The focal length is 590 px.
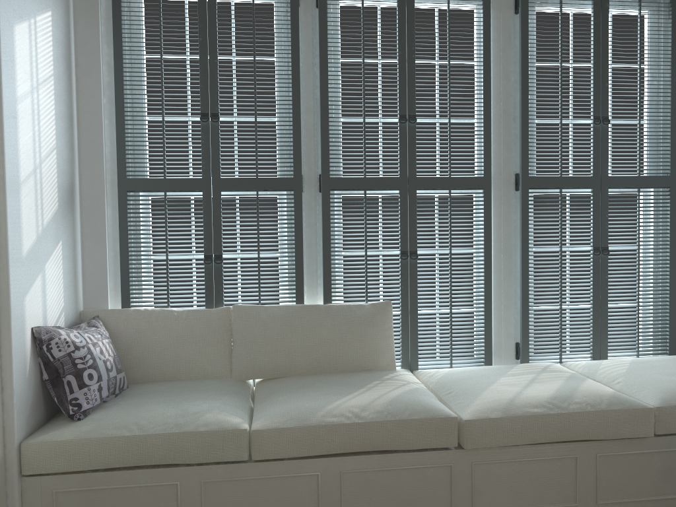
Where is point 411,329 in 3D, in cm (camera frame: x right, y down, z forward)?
(37, 38, 293)

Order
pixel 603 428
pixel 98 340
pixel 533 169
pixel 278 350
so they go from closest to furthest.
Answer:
pixel 603 428
pixel 98 340
pixel 278 350
pixel 533 169

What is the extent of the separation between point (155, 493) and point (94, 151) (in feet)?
5.13

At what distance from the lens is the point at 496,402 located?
2294mm

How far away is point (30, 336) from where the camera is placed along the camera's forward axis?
2.13 m

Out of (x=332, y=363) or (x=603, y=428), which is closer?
(x=603, y=428)

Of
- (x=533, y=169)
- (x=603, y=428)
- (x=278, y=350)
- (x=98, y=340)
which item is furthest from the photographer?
(x=533, y=169)

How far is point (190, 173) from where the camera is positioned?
2.85 metres

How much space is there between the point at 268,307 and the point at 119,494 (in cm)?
104

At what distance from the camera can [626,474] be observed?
2.30 meters

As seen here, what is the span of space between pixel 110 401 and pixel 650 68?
3052mm

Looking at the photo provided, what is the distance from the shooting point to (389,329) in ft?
9.26

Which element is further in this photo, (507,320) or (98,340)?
(507,320)

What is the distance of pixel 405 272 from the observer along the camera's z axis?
292 cm

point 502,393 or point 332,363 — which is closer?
point 502,393

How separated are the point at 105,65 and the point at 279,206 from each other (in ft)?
3.45

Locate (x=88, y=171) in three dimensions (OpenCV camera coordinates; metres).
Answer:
(-1.17, -0.38, 2.74)

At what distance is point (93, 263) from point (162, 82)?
907 mm

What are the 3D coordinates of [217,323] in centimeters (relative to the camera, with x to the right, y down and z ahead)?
(-56, 33, 273)

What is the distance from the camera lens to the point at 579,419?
2233mm

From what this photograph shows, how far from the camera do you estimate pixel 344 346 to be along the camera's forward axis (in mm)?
2740

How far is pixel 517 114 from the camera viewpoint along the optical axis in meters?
3.02

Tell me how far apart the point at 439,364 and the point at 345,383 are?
0.62 metres
